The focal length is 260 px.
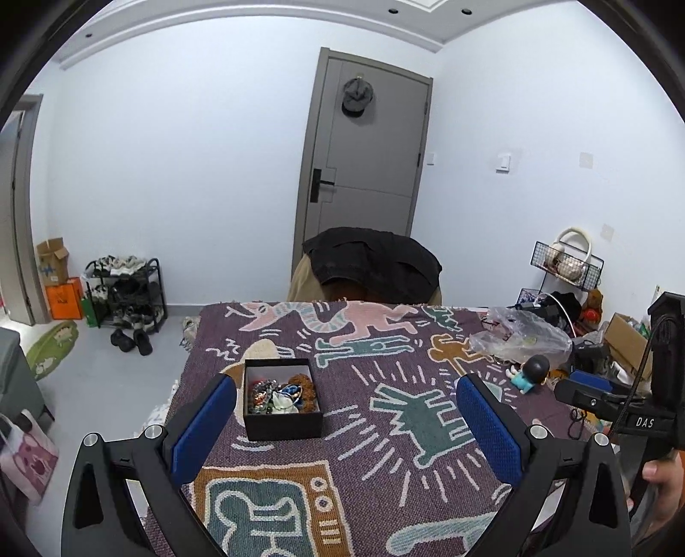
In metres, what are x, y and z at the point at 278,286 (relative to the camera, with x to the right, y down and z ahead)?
(-0.495, -0.083, 1.938)

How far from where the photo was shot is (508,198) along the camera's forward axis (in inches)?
41.04

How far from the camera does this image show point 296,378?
389 mm

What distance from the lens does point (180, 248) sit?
1590 mm

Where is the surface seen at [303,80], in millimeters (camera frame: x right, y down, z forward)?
(-278, -1451, 1299)

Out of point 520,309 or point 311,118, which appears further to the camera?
point 311,118

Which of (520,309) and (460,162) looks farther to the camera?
(460,162)

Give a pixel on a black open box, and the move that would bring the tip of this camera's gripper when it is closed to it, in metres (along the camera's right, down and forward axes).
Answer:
(283,401), offset (-0.086, 0.109, 0.212)

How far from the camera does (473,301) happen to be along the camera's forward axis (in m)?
1.336

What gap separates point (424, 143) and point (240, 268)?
5.488 feet

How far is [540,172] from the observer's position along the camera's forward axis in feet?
2.694

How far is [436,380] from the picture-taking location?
484 mm

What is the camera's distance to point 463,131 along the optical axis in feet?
4.185

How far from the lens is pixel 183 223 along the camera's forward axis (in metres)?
1.521

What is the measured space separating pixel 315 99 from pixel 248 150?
22.27 inches

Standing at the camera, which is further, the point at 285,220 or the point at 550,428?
the point at 285,220

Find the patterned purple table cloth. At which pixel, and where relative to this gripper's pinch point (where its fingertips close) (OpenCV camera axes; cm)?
[385,429], offset (6.3, 16.6, 23.6)

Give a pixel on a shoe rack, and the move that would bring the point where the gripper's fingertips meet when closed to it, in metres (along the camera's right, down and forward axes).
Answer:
[126,296], offset (-1.529, -0.047, 1.252)

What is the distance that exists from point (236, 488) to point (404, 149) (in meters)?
2.054

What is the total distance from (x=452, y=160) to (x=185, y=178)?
1.756m
